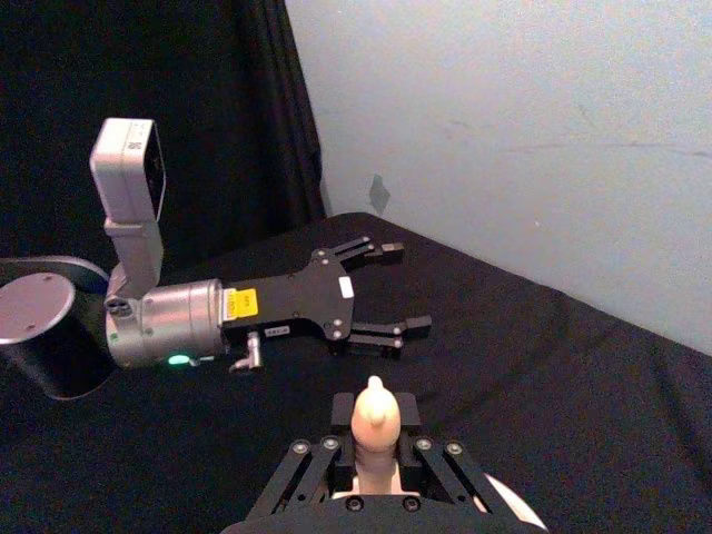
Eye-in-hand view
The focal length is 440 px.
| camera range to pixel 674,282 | 0.398 metres |
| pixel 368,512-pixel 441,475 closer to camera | Pixel 368,512 |
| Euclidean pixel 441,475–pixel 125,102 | 0.837 metres |
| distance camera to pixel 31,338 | 0.264 metres |
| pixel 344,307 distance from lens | 0.314 metres |
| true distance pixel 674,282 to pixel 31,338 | 0.509 metres |
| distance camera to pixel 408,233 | 0.717 metres |
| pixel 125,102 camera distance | 0.755 metres |
